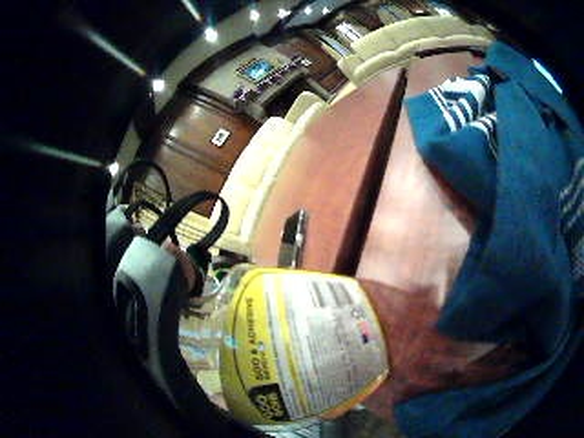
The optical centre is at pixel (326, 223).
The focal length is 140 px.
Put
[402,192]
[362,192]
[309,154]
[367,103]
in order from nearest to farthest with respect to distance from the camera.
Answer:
[402,192] → [362,192] → [367,103] → [309,154]

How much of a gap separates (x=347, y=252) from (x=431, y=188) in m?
0.106

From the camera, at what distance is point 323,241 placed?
177 mm

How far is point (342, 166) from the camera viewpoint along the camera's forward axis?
0.708 feet

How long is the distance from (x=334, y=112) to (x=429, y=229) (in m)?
0.527

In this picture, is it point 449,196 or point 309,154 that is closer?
point 449,196

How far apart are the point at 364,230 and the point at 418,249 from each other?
0.078 m

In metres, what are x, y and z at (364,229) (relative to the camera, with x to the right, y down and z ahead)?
(0.044, 0.006, 0.161)

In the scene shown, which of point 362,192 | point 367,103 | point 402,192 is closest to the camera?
point 402,192

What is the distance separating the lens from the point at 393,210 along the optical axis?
0.114 m

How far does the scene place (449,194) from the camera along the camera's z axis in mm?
75

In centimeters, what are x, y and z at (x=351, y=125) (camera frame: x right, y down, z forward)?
(5.4, -21.9, 26.0)

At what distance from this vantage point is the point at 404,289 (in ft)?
0.279

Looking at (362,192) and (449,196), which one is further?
(362,192)

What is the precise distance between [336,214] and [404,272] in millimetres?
110

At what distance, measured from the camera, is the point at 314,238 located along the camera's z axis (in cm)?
19.6

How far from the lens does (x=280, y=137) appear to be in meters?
1.372

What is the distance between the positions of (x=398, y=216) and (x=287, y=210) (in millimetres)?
287

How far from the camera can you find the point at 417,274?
0.082 m

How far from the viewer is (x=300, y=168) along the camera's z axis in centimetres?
40.5

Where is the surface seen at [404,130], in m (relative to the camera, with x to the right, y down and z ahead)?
(0.097, -0.117, 0.135)

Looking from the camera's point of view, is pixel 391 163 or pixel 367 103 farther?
pixel 367 103

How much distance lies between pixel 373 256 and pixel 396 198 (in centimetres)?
5.7
